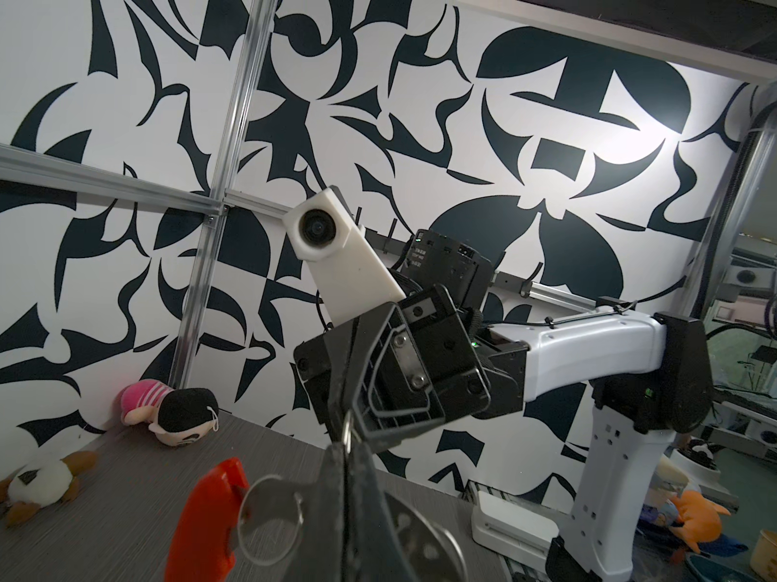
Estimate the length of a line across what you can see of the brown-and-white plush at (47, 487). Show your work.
Real size ≈ 5.5 cm
Edges: (37, 464), (54, 502)
Apparent size = sqrt((54 - 37)^2 + (502 - 464)^2) = 42 px
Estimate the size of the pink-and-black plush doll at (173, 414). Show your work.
Real size ≈ 18.2 cm
Edges: (120, 406), (218, 422)
Apparent size = sqrt((218 - 120)^2 + (422 - 406)^2) = 99 px
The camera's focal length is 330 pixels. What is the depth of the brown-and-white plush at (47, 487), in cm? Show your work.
Distance from the camera = focal length * real size / apparent size = 330 * 5.5 / 42 = 43.2 cm
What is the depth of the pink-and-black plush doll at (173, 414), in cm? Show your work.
Distance from the camera = focal length * real size / apparent size = 330 * 18.2 / 99 = 60.7 cm
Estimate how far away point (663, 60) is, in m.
0.650
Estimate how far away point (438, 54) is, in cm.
69.1
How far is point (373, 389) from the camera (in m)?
0.153
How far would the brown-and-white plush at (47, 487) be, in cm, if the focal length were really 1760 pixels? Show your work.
Distance from the camera = focal length * real size / apparent size = 1760 * 5.5 / 42 = 230.5 cm
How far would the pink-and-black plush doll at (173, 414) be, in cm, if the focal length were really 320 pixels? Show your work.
Distance from the camera = focal length * real size / apparent size = 320 * 18.2 / 99 = 58.8 cm
